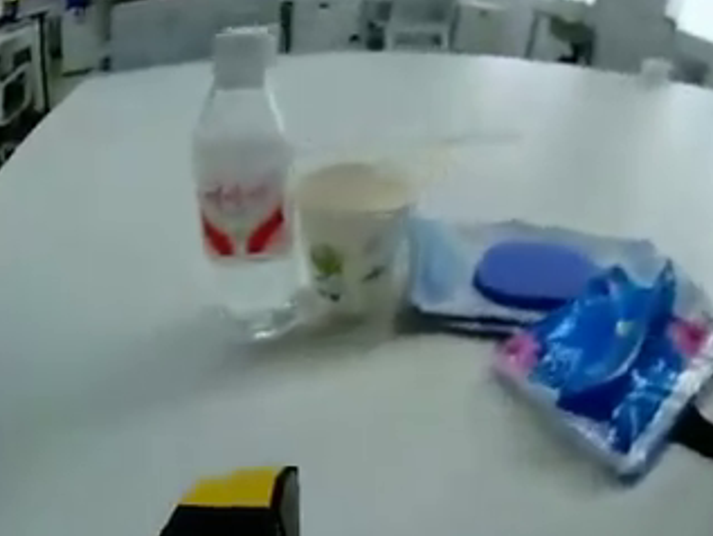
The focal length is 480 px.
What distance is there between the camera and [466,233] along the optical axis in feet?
1.233

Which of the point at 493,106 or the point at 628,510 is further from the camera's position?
the point at 493,106

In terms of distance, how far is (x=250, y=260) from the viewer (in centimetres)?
25.9

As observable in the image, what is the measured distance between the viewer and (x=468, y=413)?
9.83 inches

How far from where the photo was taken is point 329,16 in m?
2.878

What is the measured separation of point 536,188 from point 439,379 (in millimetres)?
299

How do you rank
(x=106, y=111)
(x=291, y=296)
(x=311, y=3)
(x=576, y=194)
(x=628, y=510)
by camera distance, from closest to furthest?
(x=628, y=510), (x=291, y=296), (x=576, y=194), (x=106, y=111), (x=311, y=3)

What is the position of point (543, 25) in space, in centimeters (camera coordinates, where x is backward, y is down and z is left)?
(-281.1, -168.7, -119.1)

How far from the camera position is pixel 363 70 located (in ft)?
2.941

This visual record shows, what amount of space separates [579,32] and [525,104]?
2318 mm

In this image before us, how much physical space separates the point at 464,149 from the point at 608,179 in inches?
7.28

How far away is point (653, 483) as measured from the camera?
0.654 ft

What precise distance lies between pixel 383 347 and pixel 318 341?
41mm

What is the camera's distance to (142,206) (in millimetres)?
436

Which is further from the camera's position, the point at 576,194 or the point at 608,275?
the point at 576,194

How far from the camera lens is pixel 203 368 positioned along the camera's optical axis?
27.7 cm

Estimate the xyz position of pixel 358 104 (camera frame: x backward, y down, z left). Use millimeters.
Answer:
(-697, -244, 5)
